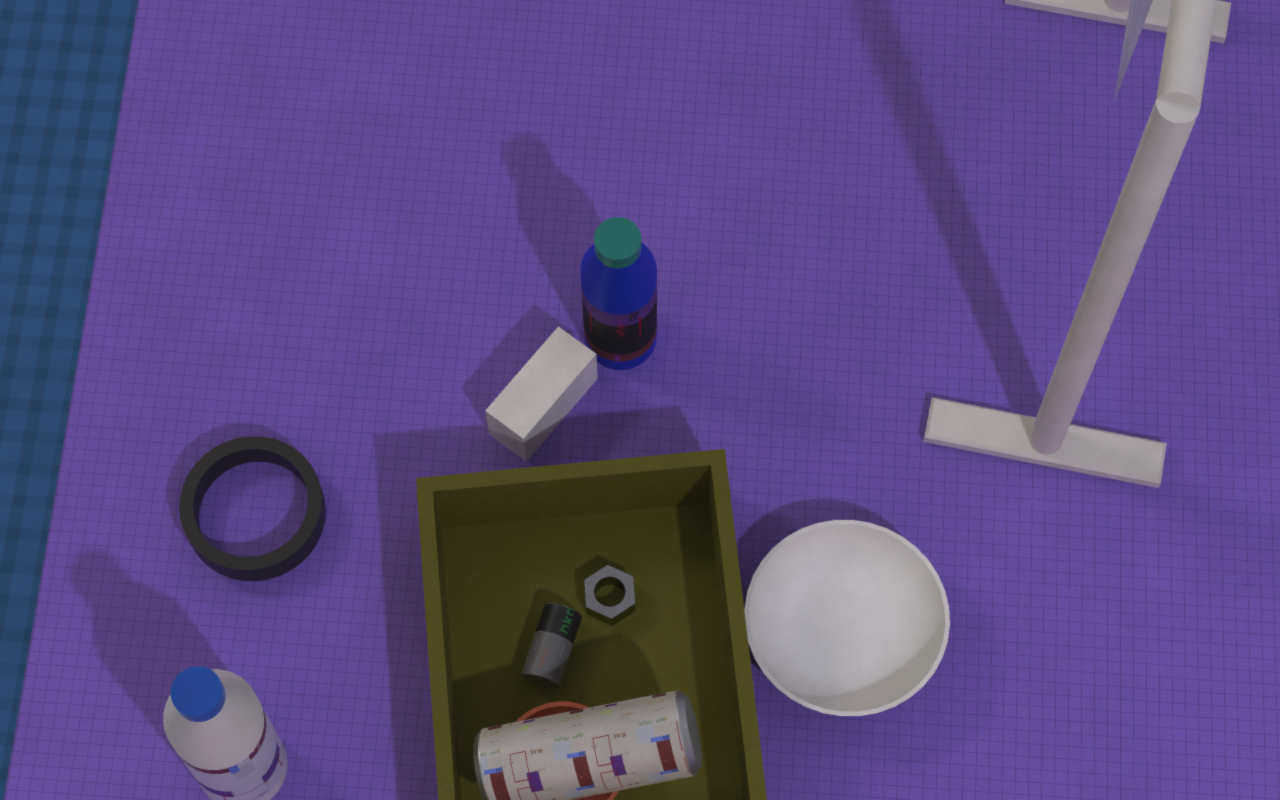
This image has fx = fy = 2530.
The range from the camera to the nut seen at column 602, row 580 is 166 centimetres.
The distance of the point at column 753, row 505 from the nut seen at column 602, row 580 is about 12 centimetres.
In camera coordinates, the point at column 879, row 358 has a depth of 174 centimetres.
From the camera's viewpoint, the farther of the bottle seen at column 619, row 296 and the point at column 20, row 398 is the point at column 20, row 398.
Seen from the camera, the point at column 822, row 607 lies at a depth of 166 centimetres.
